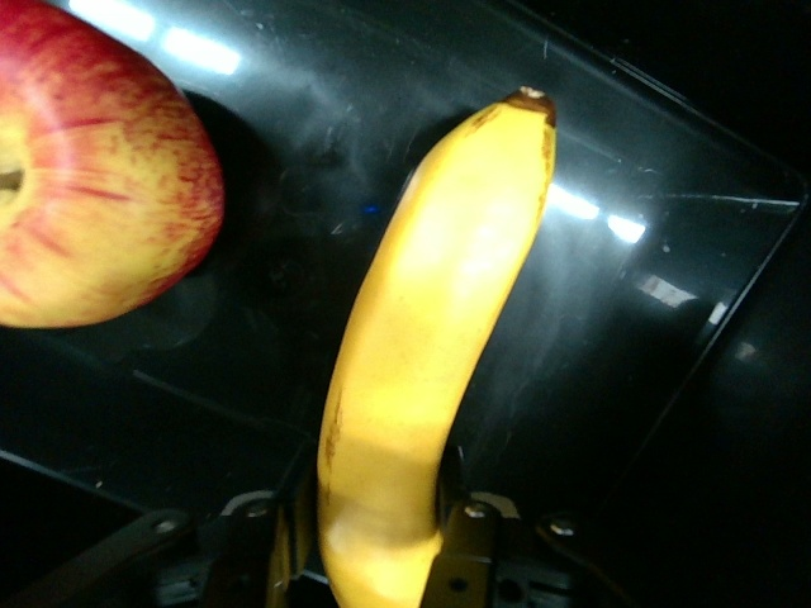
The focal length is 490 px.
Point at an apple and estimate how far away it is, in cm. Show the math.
Pixel: (110, 176)
Opposite edges: (112, 38), (112, 317)
Size in pixels = 317 - 38 = 279 px
True size ≈ 6.2 cm
Distance = focal length × true size / size in pixels = 490 × 6.2 / 279 = 10.9 cm
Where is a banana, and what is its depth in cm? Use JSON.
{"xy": [463, 227], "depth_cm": 11.9}
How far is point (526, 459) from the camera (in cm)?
18.7
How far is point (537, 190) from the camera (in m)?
0.12
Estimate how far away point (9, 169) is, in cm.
9.4
